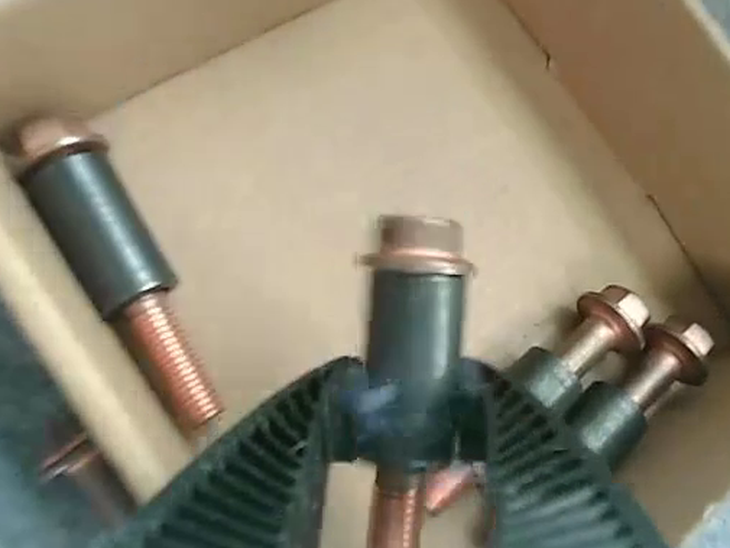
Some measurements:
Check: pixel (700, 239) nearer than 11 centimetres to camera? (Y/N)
N
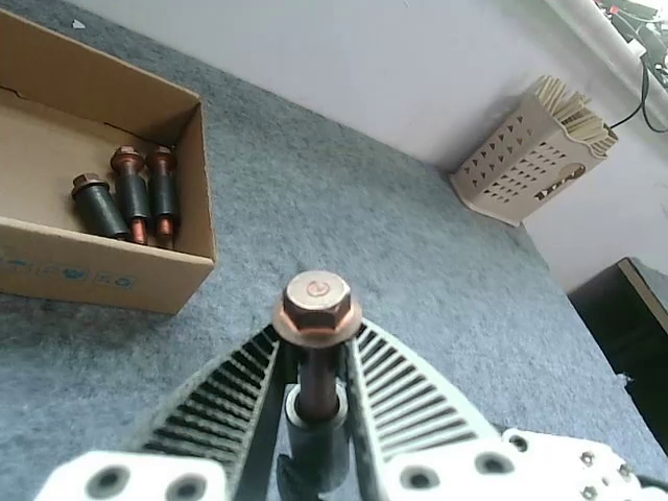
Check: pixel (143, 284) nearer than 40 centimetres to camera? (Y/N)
Y
